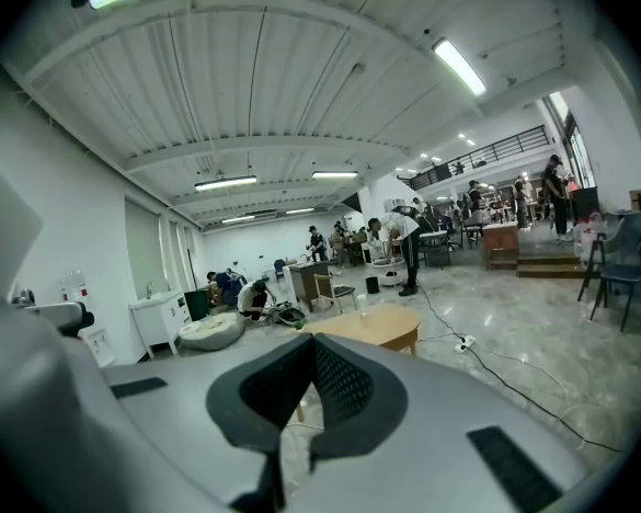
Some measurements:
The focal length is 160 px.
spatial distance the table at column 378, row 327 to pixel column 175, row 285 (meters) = 4.21
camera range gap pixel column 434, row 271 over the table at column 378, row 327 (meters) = 2.12
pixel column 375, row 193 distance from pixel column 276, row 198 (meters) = 2.99
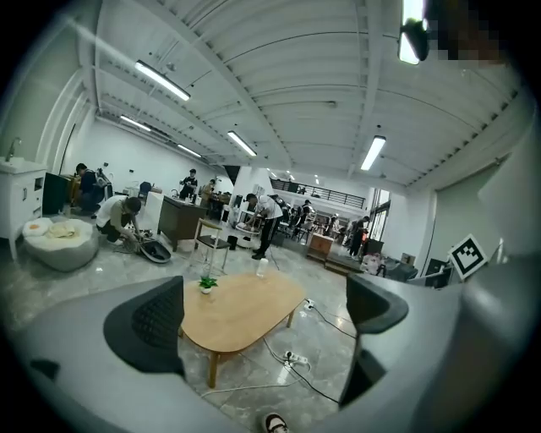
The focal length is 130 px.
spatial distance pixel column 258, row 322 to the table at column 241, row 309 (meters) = 0.12
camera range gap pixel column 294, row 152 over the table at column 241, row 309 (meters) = 2.83
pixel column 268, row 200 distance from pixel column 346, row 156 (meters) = 2.23
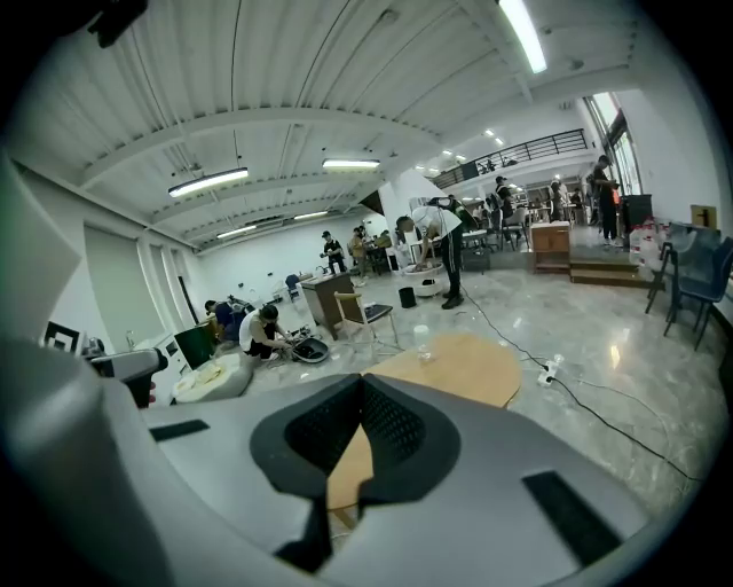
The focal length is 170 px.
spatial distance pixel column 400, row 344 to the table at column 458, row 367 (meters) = 1.05
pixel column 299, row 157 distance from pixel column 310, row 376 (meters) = 3.31
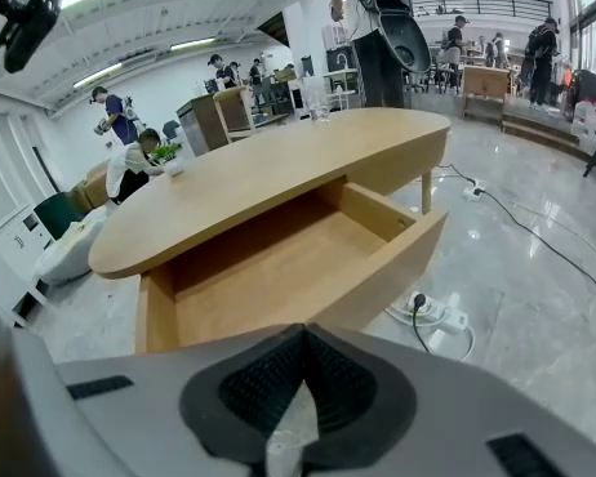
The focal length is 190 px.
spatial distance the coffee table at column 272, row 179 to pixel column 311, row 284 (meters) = 0.16
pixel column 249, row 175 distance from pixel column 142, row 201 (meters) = 0.29
